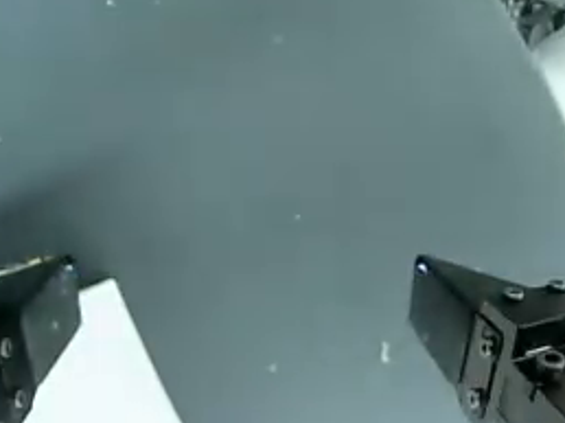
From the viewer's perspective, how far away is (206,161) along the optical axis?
29.9 centimetres

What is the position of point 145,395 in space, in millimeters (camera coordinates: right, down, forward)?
(-89, 130, 292)

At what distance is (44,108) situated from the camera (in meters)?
0.295

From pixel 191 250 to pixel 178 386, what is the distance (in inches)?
3.77

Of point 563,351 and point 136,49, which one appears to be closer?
point 563,351

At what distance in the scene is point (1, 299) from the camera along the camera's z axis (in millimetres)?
73

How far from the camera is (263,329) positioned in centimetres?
29.9

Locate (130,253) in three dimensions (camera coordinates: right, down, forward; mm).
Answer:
(-99, 30, 296)

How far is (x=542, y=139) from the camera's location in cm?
31.1

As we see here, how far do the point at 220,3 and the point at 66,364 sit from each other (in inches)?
11.03

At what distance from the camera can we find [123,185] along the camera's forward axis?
0.296m

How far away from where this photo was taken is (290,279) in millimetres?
300

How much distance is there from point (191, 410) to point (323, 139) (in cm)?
20.6

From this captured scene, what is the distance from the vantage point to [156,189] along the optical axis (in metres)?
0.297

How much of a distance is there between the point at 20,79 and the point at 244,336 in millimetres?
243

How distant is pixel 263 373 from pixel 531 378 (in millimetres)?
246

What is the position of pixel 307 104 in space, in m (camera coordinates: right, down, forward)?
(0.017, -0.071, 0.302)

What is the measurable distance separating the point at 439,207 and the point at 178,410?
0.734 feet

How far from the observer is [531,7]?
0.942m

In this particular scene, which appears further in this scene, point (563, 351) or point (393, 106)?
point (393, 106)

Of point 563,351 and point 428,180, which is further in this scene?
point 428,180
